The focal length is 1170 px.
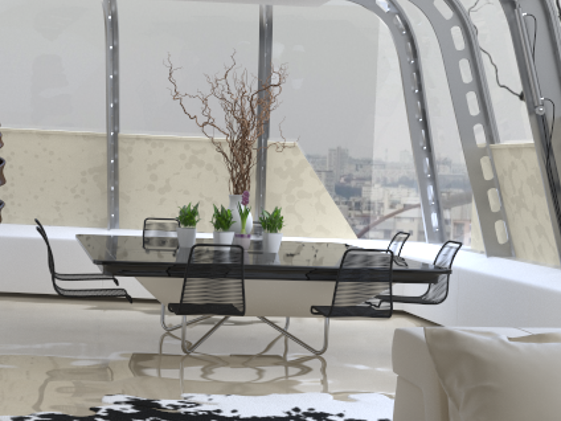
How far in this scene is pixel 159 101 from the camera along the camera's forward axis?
39.9 ft

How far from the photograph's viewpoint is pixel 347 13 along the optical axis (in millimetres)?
11677

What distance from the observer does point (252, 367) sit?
8322 mm

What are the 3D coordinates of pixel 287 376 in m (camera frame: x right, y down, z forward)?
(0.05, 1.13, 8.00)

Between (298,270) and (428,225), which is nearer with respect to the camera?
(298,270)

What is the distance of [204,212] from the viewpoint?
12.4 meters

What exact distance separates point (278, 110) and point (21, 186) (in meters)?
2.81

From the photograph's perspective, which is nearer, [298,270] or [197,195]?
[298,270]

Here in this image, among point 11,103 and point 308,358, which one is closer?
point 308,358

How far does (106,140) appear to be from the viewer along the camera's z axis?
40.2 ft

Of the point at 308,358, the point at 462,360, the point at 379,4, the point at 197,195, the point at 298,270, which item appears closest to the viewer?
the point at 462,360

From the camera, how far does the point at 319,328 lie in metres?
10.6

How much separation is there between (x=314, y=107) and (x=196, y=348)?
150 inches

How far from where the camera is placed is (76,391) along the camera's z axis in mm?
7180

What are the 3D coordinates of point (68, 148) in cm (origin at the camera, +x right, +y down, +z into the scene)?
(-219, -64, 1228)

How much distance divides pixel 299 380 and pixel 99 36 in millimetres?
5409

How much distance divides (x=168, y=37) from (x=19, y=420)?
251 inches

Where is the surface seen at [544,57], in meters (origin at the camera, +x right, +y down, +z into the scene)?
(2.00, -1.16, 8.78)

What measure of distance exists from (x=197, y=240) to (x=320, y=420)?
414 cm

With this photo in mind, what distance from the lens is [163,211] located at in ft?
40.9

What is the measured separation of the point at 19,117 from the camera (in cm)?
1229

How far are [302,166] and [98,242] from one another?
3311 millimetres

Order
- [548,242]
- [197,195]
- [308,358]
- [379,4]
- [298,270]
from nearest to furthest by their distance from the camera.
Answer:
[298,270] < [308,358] < [548,242] < [379,4] < [197,195]
